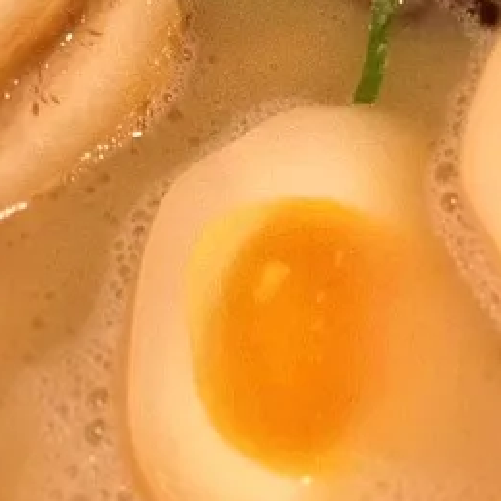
> how long is the egg yolk @ [296, 333] actually, not in the image
around 3.0 centimetres
> Estimate the camera's range to the sliced chashu pork @ [8, 144].
around 28.2 centimetres
> How far does the camera sit from the halved soft-boiled egg @ [281, 331]?
around 26.4 centimetres
> I want to know how far the halved soft-boiled egg @ [281, 331] is from the egg yolk @ [296, 333].
around 0.2 centimetres
